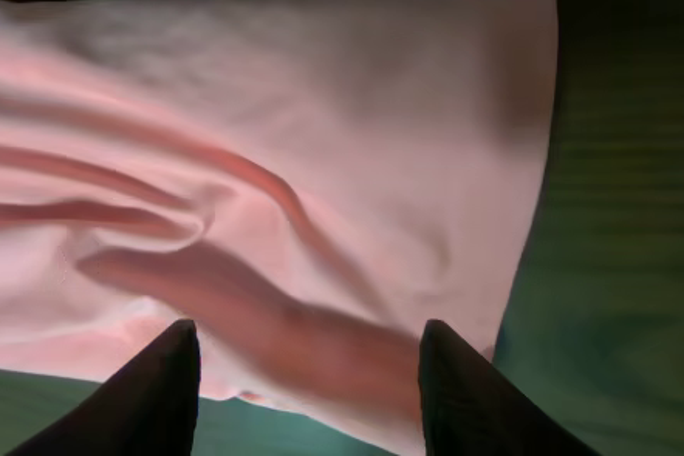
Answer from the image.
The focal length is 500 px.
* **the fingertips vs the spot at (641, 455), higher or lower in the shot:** higher
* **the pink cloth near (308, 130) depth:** 6 in
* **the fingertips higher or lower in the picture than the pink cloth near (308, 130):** lower
